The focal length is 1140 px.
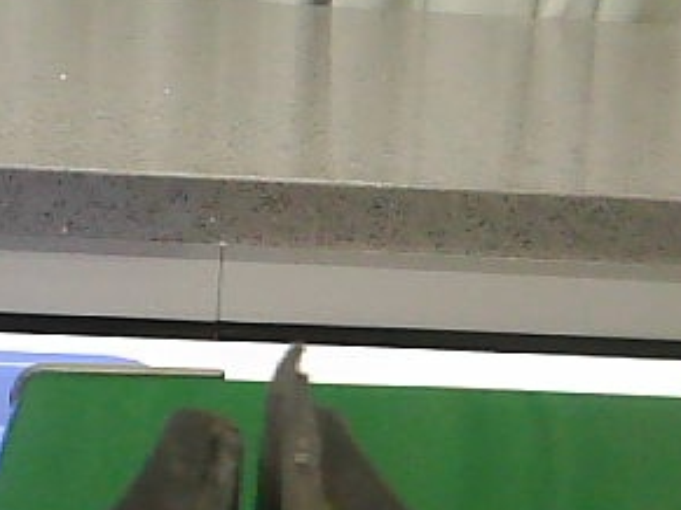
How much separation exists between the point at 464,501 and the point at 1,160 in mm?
336

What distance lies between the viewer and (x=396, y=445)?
411mm

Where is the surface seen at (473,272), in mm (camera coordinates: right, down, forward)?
(73, 9, 634)

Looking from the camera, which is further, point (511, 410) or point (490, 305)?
point (490, 305)

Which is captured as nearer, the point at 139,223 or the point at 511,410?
the point at 511,410

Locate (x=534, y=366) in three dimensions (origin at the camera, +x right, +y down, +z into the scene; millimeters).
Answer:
(106, 61, 640)

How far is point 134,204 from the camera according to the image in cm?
60.2

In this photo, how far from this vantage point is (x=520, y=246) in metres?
0.631

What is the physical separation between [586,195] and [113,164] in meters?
0.255

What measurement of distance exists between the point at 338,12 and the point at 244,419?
0.774 meters

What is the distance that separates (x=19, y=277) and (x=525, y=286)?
0.276m

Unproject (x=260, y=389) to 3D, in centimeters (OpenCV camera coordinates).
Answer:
(-3.0, 5.1, 43.2)

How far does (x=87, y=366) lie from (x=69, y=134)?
10.12 inches

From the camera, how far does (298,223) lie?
615 millimetres

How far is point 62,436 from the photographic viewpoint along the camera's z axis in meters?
0.397

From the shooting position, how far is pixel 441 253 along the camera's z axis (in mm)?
629

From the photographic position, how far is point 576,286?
2.109ft

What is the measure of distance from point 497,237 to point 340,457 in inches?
20.92

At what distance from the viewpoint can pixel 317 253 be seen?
62.2 centimetres

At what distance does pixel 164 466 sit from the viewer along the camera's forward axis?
10.3cm
